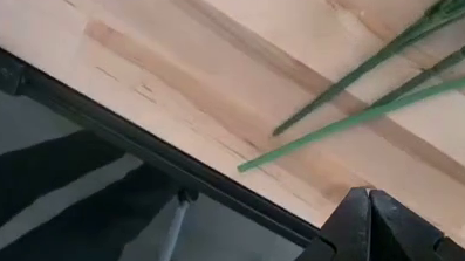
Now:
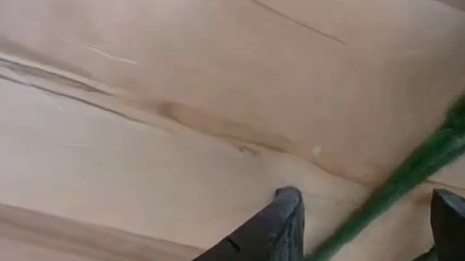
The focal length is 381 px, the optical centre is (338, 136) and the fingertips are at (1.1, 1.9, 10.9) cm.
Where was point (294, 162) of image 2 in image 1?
[351, 16]
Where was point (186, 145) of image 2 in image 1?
out of view
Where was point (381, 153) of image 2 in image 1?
[393, 20]
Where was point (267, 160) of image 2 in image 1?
[338, 13]
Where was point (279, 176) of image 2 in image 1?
[342, 23]
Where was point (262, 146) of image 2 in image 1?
[338, 4]
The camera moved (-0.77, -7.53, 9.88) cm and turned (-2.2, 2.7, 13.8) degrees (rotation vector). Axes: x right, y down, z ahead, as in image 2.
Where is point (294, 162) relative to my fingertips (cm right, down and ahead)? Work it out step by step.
Match in image 1: (351, 16)
Lens distortion: small
With the camera's turn undone = (351, 16) rotated by (2.2, -2.7, -13.8) degrees = (302, 2)
Shift in y = 2 - 162 = -160 px
Pixels from centre = 2 - 136 = -134 px
Depth = (focal length * move down - pixels from centre * move ahead) / shift = (381 * (-7.53) - (-134) * 9.88) / (-160) = (-2868.93 - (-1323.92)) / (-160) = -1545.01 / (-160) = 9.7 cm
Right of the camera = (x - centre x) * depth / focal length = (294 - 338) * 9.7 / 381 = -1.1 cm
Down from the camera = (y - centre y) * depth / focal length = (162 - 136) * 9.7 / 381 = 0.7 cm
From the fingertips = (right, down, depth) - fingertips = (-1.1, 0.7, 9.7) - (1.1, 1.9, 10.9) = (-2.2, -1.2, -1.2) cm
Between the fingers? maybe
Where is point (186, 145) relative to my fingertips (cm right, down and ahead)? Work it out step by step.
Match in image 1: out of view, so can't triangulate
Depth: about 9.2 cm
Right of the camera = (x - centre x) * depth / focal length = (186 - 338) * 9.2 / 381 = -3.7 cm
Down from the camera = (y - centre y) * depth / focal length = (145 - 136) * 9.2 / 381 = 0.2 cm
From the fingertips = (right, down, depth) - fingertips = (-3.7, 0.2, 9.2) - (1.1, 1.9, 10.9) = (-4.8, -1.7, -1.7) cm
Between the fingers? no
